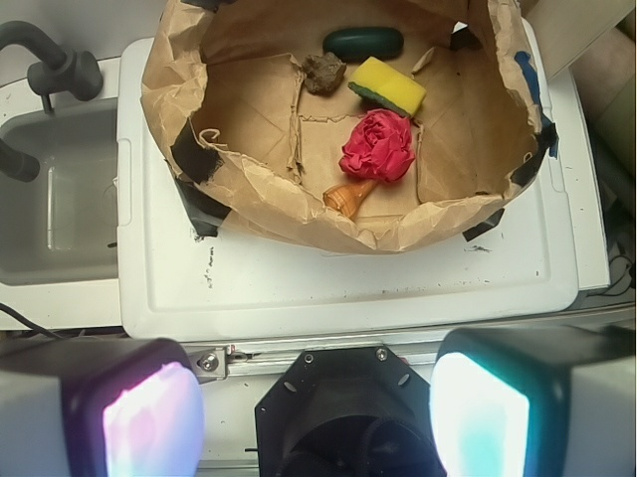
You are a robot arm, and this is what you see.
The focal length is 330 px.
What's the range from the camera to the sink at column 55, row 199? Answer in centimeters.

Its depth is about 38.1 cm.

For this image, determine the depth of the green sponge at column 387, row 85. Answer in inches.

It's roughly 10.3 in from the lens.

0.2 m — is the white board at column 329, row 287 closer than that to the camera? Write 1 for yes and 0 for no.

0

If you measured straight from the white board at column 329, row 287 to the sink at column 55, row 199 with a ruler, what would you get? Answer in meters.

Somewhere around 0.351 m.

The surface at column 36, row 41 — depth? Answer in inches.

About 10.0 in.

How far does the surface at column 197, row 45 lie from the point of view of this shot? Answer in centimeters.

It's about 20.7 cm away.

